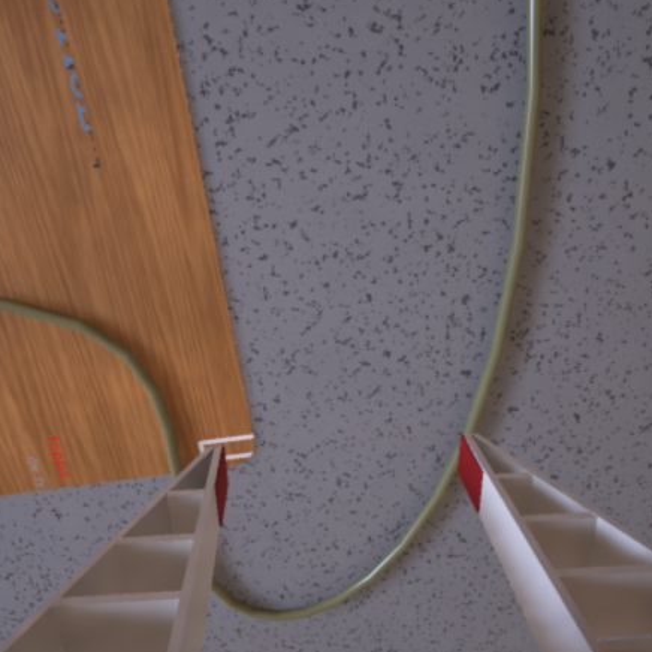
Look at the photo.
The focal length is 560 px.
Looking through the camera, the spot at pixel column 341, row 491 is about 28.5 centimetres away.
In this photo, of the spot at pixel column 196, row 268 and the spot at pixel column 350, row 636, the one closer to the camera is the spot at pixel column 196, row 268.
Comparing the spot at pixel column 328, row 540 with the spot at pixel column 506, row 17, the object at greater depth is the spot at pixel column 328, row 540.
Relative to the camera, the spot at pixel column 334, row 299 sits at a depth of 24.8 centimetres.
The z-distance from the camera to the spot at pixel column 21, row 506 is 27.8 centimetres.
